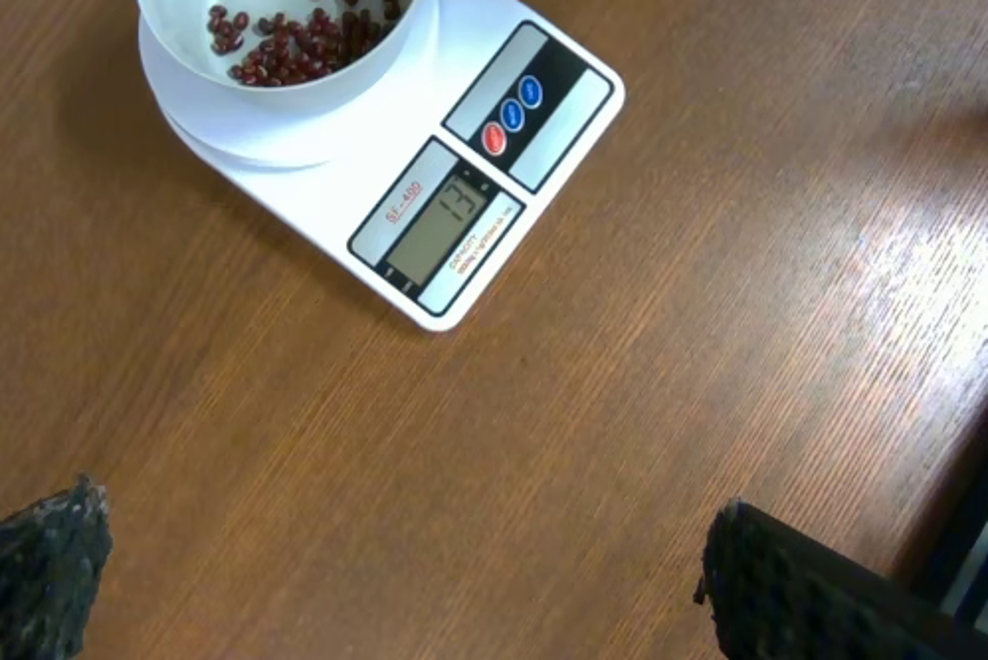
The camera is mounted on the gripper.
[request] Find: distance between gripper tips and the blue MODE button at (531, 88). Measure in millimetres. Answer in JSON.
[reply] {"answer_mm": 258}
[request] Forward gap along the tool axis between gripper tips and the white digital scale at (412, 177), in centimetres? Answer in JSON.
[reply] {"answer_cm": 22.6}
